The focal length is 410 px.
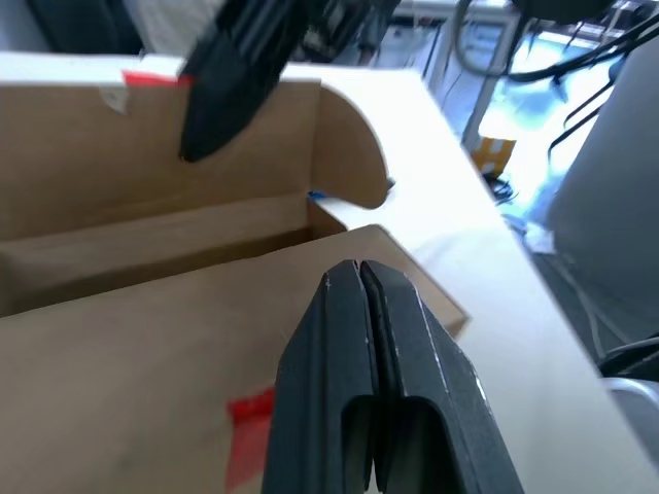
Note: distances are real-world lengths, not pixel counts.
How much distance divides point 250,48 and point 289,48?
0.057 ft

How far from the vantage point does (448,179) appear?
424 mm

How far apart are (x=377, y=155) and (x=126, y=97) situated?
0.127m

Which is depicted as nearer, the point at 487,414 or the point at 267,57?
the point at 487,414

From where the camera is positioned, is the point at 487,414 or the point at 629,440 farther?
the point at 629,440

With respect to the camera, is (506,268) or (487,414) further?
(506,268)

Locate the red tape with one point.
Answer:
[250,437]

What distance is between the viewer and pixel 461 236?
0.355 meters

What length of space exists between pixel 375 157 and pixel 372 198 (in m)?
0.023

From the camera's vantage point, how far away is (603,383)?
0.257m

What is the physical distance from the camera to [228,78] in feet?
0.607

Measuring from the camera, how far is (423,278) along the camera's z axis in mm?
187

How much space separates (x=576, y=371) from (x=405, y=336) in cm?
25.4

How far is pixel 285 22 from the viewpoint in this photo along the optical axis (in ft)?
0.571

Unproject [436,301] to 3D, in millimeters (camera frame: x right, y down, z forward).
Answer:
(46, 23, 174)

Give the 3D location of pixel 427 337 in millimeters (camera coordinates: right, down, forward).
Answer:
(16, 15, 67)

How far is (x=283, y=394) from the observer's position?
61mm

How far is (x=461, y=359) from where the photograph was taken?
6.6 cm
